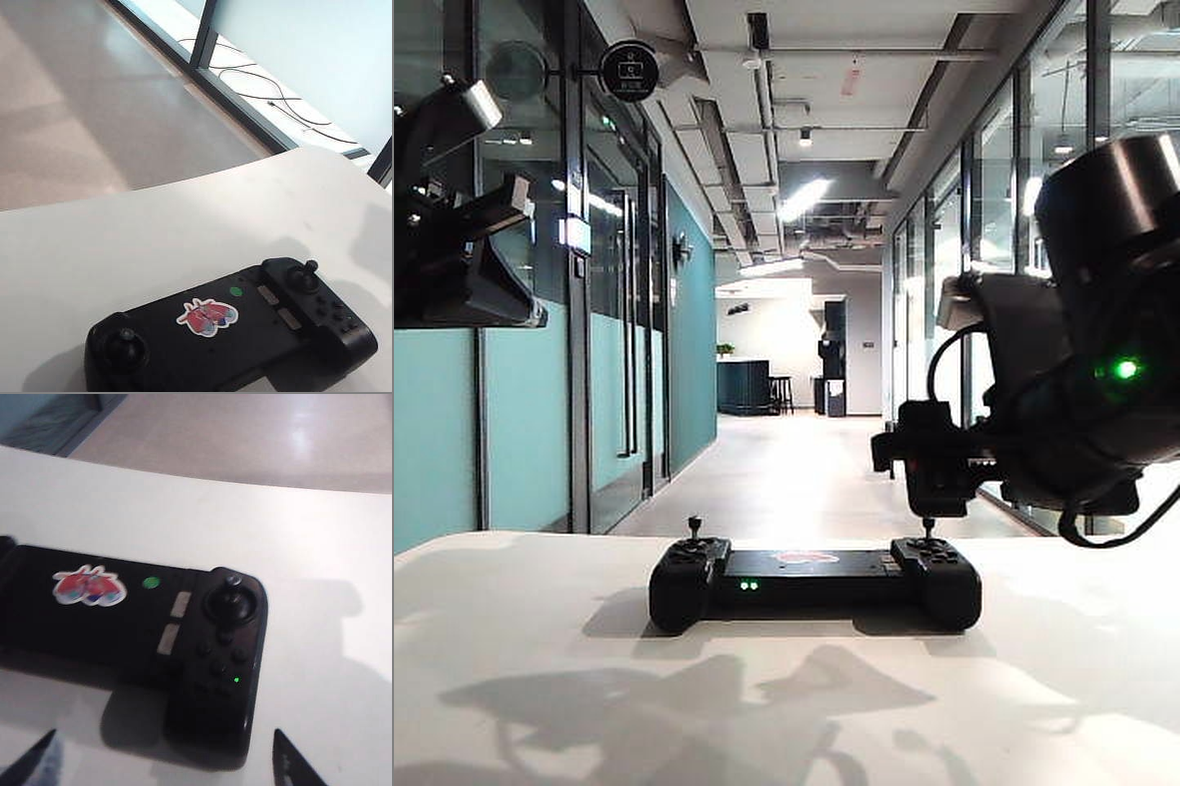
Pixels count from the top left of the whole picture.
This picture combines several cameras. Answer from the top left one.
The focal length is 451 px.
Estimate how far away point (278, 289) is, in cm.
37.9
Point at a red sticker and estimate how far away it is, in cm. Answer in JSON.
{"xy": [205, 316], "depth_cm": 35.1}
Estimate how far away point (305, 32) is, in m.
1.667
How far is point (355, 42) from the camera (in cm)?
150.1
